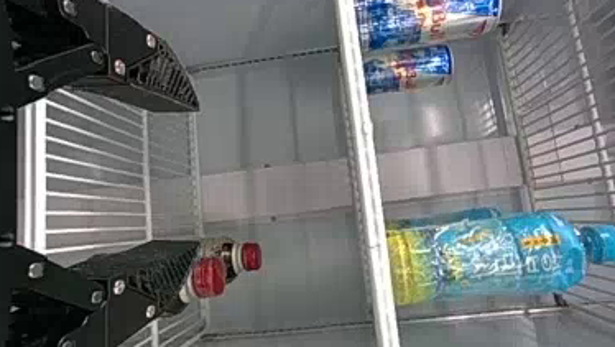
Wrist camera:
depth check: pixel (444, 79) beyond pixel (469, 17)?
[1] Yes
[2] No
1

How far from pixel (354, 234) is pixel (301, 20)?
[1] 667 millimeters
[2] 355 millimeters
2

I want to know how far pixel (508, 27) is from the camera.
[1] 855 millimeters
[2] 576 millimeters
2

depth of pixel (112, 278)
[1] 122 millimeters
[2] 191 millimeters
1

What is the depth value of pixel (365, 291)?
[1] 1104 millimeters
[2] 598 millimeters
2

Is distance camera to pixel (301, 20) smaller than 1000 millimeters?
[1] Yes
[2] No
1

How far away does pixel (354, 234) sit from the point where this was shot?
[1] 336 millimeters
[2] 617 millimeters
2

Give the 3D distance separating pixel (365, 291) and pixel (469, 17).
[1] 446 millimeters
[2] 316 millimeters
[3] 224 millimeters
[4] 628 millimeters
1

